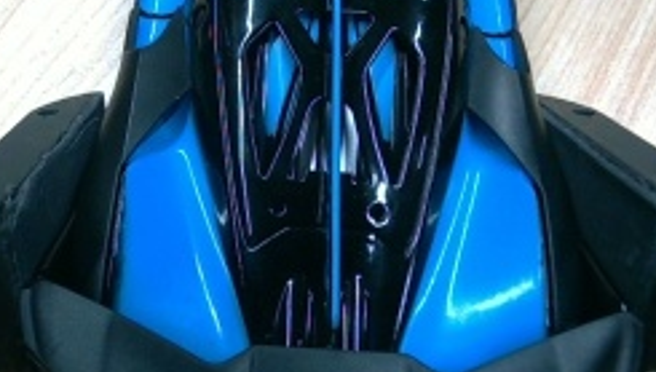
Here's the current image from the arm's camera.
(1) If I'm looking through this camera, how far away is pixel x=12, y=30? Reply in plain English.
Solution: The camera is 11.3 cm from pixel x=12, y=30.
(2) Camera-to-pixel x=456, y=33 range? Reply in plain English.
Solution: It's roughly 7.8 cm from the lens.
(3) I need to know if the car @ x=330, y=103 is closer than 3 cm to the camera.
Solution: No
